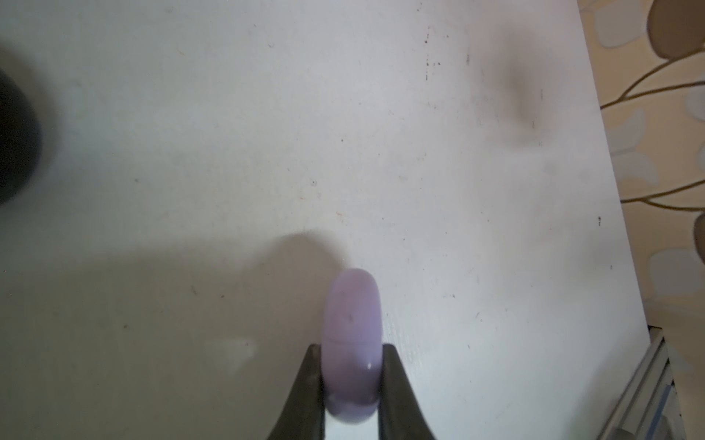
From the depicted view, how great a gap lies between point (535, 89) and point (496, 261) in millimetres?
182

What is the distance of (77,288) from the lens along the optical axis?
0.252ft

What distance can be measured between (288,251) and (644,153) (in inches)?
20.82

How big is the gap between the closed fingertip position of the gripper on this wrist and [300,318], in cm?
2.9

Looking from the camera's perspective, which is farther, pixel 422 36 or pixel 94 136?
pixel 422 36

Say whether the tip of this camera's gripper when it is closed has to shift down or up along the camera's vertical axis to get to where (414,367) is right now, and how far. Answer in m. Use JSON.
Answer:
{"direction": "down", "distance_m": 0.026}

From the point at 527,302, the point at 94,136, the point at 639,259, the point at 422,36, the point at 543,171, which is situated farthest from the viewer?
the point at 639,259

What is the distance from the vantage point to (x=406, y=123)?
15.3cm

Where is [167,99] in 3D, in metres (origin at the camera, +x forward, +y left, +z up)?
(0.093, 0.070, 0.042)

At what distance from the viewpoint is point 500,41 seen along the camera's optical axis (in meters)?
0.22

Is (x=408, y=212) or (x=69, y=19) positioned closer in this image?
(x=69, y=19)

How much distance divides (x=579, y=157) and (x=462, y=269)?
24.6 centimetres

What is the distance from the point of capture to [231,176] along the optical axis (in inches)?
3.97

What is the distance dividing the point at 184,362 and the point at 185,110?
0.289 feet

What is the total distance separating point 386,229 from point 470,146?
3.99 inches

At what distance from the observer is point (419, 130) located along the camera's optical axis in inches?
6.24

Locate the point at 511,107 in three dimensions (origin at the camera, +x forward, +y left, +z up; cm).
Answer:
(22.1, -14.3, 9.4)

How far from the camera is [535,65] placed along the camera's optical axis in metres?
0.25

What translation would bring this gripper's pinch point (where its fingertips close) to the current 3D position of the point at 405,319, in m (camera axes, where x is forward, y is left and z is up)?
(0.043, -0.030, -0.001)

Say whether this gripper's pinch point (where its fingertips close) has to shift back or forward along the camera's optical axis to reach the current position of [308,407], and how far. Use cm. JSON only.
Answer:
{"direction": "back", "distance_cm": 2.6}

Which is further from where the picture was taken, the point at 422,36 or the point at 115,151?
the point at 422,36

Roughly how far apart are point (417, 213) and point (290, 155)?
0.08m

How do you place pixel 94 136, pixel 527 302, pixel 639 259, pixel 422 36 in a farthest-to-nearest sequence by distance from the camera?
pixel 639 259 → pixel 527 302 → pixel 422 36 → pixel 94 136

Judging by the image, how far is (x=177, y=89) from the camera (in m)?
0.10

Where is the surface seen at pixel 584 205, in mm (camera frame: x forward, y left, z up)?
(276, -260, 14)

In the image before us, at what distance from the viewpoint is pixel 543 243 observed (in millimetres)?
221

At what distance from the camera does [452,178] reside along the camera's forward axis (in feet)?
0.56
